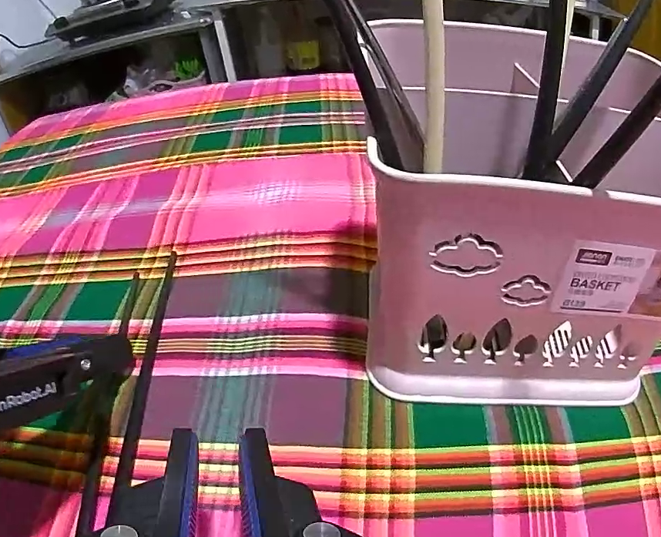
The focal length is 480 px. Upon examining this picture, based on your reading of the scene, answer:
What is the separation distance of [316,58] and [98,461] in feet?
4.812

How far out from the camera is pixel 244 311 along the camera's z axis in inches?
9.97

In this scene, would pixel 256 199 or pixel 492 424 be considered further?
pixel 256 199

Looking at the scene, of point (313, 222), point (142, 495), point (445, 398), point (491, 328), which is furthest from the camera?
point (313, 222)

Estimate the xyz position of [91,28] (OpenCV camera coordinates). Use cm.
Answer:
(-60.1, -68.4, 106.2)

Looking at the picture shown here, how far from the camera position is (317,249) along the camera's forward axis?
28.8 centimetres

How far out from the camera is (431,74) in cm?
14.1

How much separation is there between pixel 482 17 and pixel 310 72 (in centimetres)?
60.4

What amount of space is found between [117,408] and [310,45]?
143.3 cm

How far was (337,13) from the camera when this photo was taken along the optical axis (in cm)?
14.2

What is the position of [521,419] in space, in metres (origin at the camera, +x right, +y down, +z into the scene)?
(0.090, 0.064, 0.197)

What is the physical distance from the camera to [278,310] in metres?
0.252

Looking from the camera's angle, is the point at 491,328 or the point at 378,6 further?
the point at 378,6

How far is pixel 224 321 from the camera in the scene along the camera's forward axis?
24.9 centimetres

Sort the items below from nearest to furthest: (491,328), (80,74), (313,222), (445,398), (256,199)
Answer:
(491,328) < (445,398) < (313,222) < (256,199) < (80,74)

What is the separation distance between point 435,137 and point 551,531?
0.155 metres

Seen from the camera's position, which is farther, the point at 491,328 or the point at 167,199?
the point at 167,199

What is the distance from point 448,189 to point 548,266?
4.9cm

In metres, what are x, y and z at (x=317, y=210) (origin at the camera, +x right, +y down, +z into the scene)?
(-0.008, -0.038, 0.317)

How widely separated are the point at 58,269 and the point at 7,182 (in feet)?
0.721

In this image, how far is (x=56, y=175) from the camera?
0.413 meters

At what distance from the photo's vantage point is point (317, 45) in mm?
1412

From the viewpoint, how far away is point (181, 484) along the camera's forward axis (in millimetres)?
88
